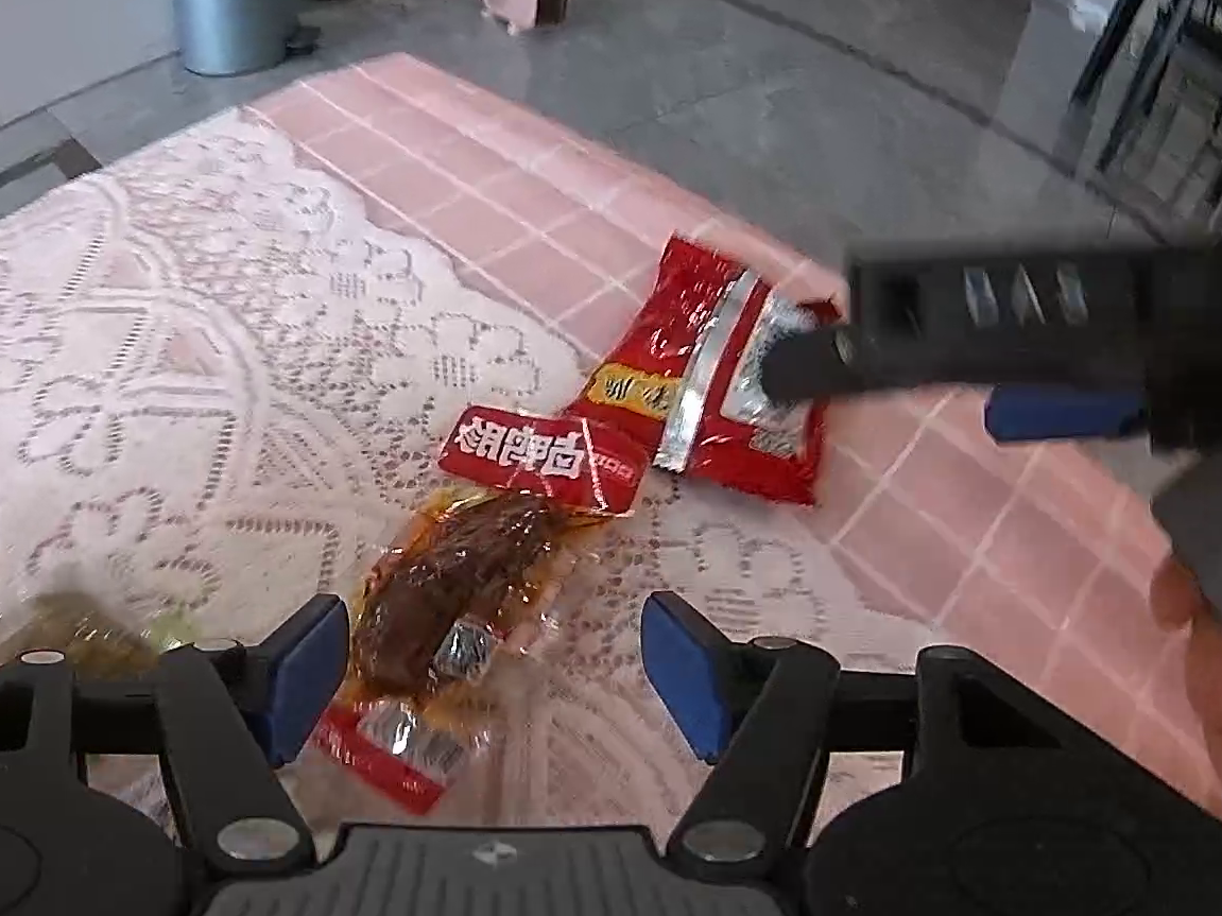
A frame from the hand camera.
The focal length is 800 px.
The side of the image the blurred greenish packet located at (99,636) must move toward to reach the small red packet located at (545,456) is the right.
The vertical direction in the picture that takes the blurred greenish packet located at (99,636) to the small red packet located at (545,456) is up.
